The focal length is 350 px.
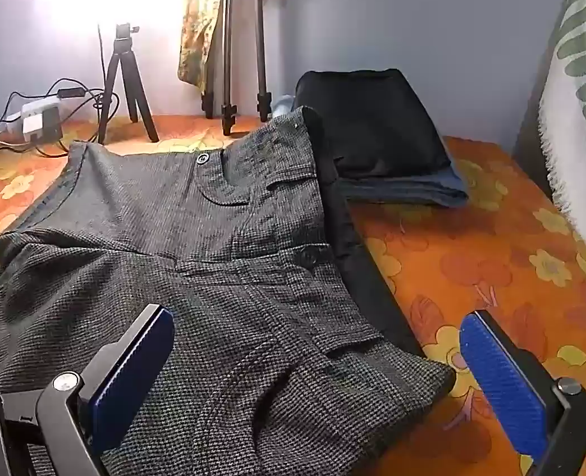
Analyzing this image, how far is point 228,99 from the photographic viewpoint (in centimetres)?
51.3

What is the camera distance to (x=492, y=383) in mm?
82

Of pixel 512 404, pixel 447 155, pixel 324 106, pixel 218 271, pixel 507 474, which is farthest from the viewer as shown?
pixel 324 106

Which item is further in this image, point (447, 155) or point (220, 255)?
point (447, 155)

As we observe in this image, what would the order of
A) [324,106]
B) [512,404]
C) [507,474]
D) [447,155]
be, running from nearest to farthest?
[512,404] → [507,474] → [447,155] → [324,106]

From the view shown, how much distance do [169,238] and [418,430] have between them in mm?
268

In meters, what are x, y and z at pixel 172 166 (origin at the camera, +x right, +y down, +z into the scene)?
(-0.158, -0.091, 0.428)

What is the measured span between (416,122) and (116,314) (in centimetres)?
40.7

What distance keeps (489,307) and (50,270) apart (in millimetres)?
405

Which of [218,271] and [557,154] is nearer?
[218,271]

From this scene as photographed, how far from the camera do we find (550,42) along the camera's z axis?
0.46m

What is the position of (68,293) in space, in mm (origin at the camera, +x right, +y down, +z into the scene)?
(-178, 47, 230)

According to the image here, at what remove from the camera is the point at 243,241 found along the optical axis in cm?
31.6

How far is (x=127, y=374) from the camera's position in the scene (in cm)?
7.6

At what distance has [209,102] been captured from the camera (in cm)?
58.8

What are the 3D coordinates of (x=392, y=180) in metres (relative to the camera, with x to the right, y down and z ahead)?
(0.114, -0.066, 0.384)

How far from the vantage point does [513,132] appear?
0.60m

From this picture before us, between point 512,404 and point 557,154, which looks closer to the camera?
point 512,404

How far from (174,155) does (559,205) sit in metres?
0.60

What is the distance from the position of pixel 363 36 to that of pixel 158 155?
1.286 feet

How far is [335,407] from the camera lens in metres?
0.19

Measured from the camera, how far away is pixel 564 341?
0.831 feet

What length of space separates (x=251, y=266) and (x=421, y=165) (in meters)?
0.23
